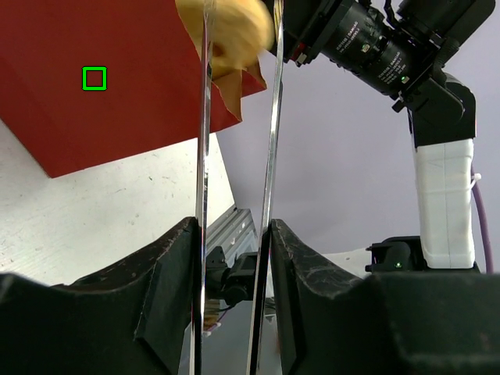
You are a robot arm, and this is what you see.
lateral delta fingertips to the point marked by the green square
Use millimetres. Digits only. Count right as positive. -127
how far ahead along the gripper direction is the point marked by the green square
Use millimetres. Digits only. 162
